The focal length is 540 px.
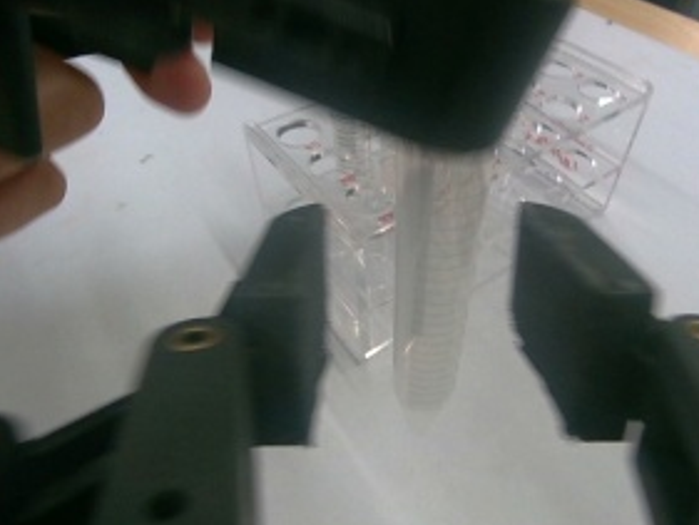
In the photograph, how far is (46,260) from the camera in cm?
27.3

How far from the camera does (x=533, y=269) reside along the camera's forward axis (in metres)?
0.094

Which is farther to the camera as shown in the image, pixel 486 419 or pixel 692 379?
pixel 486 419

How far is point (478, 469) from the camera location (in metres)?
0.191

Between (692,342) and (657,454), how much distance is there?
15 mm

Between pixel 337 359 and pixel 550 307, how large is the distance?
146 mm

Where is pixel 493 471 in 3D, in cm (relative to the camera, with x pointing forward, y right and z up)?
(19.0, 5.1, -7.4)

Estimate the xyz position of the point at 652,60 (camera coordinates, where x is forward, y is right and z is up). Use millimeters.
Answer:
(372, 218, 145)

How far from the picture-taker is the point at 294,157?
205 millimetres

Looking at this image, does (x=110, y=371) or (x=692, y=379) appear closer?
(x=692, y=379)

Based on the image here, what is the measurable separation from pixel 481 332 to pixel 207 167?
0.183 m

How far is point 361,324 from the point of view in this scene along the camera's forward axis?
0.232 meters

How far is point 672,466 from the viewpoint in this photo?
0.210 ft

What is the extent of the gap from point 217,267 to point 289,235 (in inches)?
6.90

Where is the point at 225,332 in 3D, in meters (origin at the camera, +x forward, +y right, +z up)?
(0.074, -0.017, -0.009)

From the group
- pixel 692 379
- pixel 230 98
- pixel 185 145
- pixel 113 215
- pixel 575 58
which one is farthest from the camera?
pixel 230 98

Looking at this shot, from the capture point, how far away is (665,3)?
4.167ft

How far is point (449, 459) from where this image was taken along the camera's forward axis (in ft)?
0.637

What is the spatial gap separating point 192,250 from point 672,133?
0.937 ft

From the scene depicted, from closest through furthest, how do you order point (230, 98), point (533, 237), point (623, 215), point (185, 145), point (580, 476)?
point (533, 237)
point (580, 476)
point (623, 215)
point (185, 145)
point (230, 98)

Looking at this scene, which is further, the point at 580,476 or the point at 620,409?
the point at 580,476

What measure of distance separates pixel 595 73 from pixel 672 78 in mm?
170

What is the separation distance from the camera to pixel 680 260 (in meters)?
0.248
